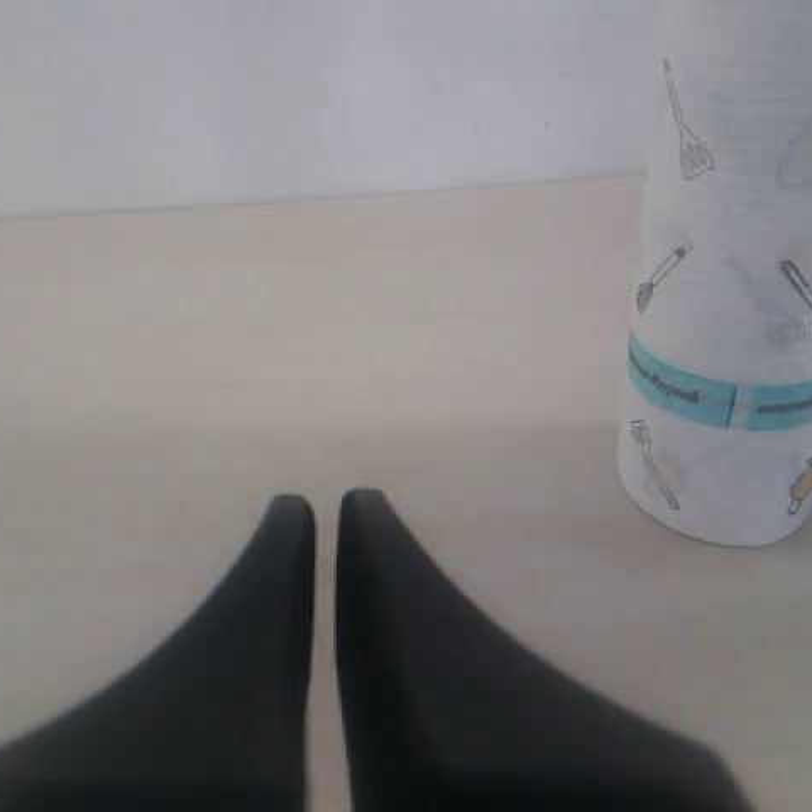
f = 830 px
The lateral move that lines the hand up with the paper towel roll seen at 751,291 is 14.2 cm to the right.
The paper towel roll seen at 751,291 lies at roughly 28.3 cm from the camera.
